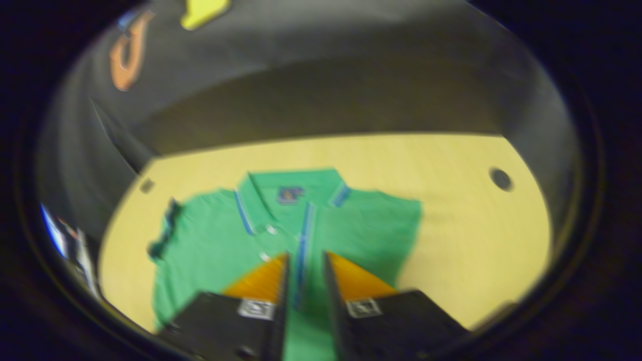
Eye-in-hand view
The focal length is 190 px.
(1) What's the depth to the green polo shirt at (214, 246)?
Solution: 205mm
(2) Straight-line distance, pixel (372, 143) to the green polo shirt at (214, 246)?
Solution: 332mm
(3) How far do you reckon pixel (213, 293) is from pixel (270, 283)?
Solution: 38mm
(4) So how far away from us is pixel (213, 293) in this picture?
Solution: 60mm
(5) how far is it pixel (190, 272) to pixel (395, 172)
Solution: 351mm
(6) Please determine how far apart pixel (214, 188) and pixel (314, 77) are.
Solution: 284mm
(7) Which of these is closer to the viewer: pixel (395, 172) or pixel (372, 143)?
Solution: pixel (395, 172)
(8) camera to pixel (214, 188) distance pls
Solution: 303mm
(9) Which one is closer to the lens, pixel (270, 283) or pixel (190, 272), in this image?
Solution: pixel (270, 283)
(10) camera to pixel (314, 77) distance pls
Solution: 229mm
